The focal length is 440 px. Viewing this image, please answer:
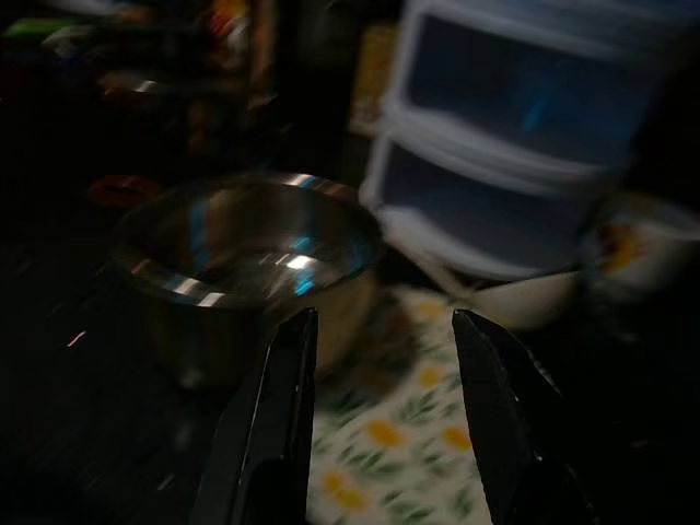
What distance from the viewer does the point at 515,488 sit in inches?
2.74

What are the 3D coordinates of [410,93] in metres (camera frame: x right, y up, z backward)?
(0.055, 0.136, -0.381)

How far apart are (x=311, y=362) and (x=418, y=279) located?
0.964 feet

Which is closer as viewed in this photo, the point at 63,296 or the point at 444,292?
the point at 63,296

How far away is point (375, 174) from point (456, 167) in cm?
9.8

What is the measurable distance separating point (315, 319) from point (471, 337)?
0.037 m

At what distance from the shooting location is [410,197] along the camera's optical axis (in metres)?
0.458

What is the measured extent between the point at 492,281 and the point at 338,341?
19.4 centimetres

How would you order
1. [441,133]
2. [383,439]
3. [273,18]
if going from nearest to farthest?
[383,439] → [441,133] → [273,18]

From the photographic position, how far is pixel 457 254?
0.395 meters

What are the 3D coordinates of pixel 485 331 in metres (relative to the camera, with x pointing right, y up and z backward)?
(0.030, -0.018, -0.097)

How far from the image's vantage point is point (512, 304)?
307mm

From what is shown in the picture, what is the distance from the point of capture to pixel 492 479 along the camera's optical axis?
0.260 ft

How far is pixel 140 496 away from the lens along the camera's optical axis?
198 millimetres

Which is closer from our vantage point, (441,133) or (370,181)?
(441,133)

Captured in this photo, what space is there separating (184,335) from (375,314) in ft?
0.482

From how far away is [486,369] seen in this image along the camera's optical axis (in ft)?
0.293

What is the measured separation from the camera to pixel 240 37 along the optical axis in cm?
81.5

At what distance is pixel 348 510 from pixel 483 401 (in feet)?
0.487

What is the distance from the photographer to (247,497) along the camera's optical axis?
0.061 metres

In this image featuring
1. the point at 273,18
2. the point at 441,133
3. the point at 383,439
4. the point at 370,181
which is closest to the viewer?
the point at 383,439

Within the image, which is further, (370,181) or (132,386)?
(370,181)

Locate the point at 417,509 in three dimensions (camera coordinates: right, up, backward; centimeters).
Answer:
(3.4, -12.4, -21.1)
